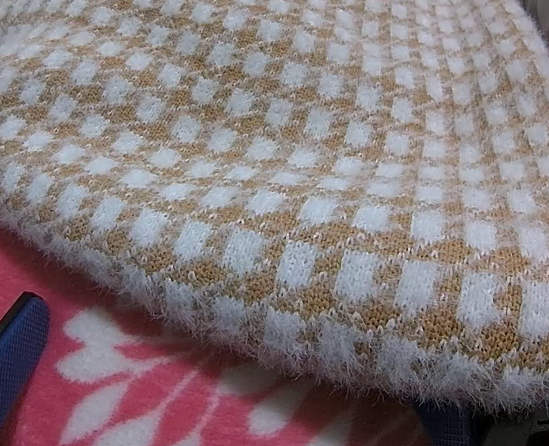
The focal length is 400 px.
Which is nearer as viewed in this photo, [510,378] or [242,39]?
[510,378]

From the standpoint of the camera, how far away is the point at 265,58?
0.361 ft

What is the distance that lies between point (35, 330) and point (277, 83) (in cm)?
9.6

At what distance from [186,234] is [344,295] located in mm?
33

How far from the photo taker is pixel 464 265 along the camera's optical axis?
0.067 m

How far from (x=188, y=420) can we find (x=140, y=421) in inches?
0.45

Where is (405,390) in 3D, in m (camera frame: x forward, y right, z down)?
(0.070, 0.027, 0.033)

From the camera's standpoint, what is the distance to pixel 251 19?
0.111 m

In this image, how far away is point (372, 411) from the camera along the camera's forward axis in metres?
0.086

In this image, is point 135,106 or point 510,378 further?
point 135,106

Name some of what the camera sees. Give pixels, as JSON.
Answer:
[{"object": "sweater", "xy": [254, 126]}]

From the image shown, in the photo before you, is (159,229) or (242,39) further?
(242,39)

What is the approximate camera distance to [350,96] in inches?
4.49

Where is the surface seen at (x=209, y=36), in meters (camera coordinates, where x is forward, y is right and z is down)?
(0.109, -0.018, -0.057)

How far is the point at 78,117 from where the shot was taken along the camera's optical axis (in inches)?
3.73

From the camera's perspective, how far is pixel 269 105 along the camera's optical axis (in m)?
0.109

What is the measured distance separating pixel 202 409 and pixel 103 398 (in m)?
0.025

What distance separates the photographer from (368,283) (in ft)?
0.234
